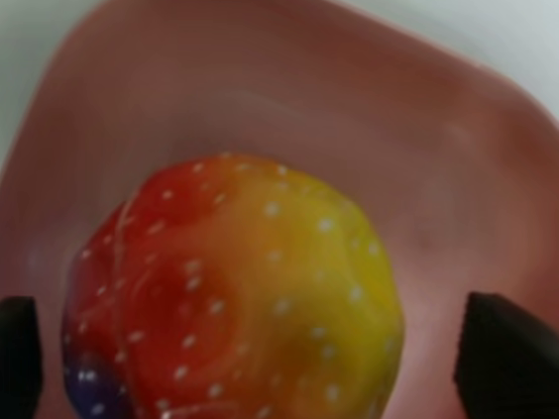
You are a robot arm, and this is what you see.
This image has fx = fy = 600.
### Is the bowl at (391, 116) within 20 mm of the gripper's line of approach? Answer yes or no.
No.

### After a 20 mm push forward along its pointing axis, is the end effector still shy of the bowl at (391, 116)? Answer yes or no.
Yes.

